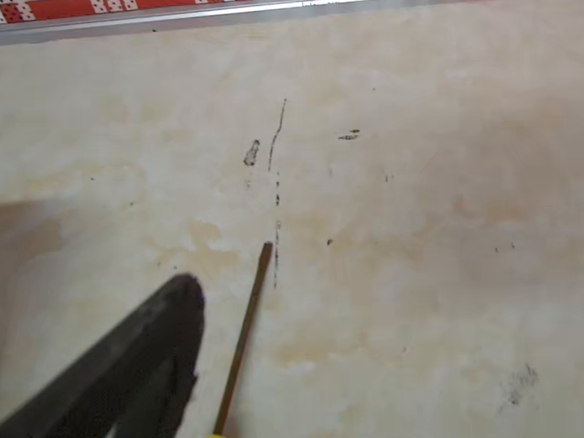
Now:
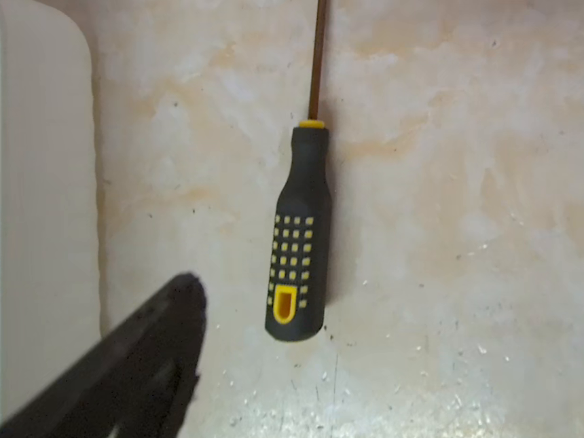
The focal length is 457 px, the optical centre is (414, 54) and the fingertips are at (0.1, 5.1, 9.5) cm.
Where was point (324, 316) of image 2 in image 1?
out of view
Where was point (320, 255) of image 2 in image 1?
out of view
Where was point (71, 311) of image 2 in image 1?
out of view
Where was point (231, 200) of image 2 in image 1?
out of view
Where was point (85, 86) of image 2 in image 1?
out of view
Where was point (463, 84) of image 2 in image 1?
[373, 394]
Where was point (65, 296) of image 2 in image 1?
out of view
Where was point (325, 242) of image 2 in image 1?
out of view
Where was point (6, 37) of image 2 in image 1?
out of view
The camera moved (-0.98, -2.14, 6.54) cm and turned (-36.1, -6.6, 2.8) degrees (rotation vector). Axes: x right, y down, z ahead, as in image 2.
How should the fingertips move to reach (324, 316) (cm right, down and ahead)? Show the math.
Same point in image 1: out of view, so can't triangulate
Estimated depth ~ 23.0 cm
Right of the camera ~ -4.6 cm
Down from the camera ~ 12.3 cm
From the fingertips = (right, down, depth) - fingertips = (-4.6, 12.3, 23.0) - (0.1, 5.1, 9.5) = (-4.7, 7.2, 13.5) cm
If I closed now, would that point be between the fingertips? no
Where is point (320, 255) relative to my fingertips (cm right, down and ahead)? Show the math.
Same point in image 1: out of view, so can't triangulate
Estimated depth ~ 22.3 cm
Right of the camera ~ -4.6 cm
Down from the camera ~ 9.1 cm
From the fingertips = (right, down, depth) - fingertips = (-4.6, 9.1, 22.3) - (0.1, 5.1, 9.5) = (-4.7, 4.0, 12.8) cm
If I closed now, would that point be between the fingertips? no
